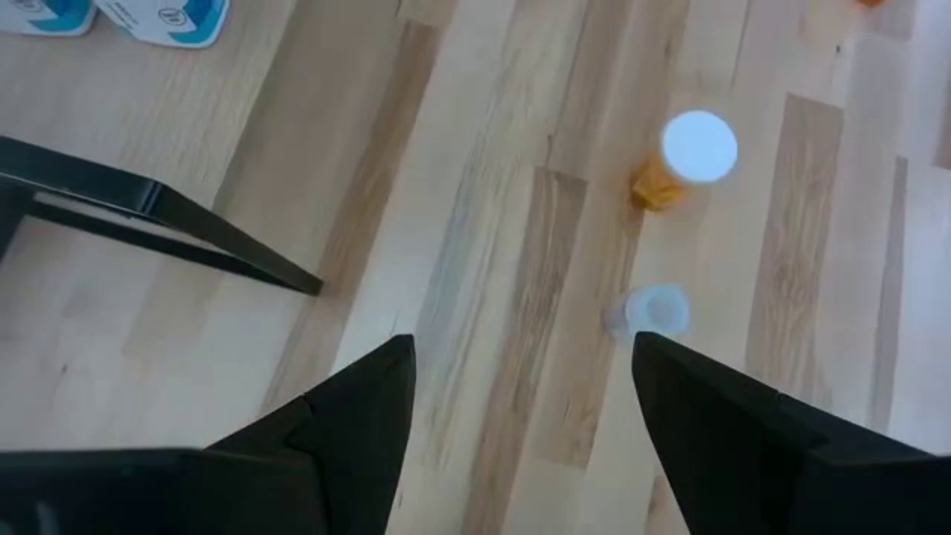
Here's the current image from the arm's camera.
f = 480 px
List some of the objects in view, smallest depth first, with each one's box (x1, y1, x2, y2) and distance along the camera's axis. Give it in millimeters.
- black metal frame: [0, 137, 322, 296], 143 mm
- small translucent white cup: [605, 284, 689, 345], 270 mm
- orange pill bottle: [630, 110, 739, 211], 281 mm

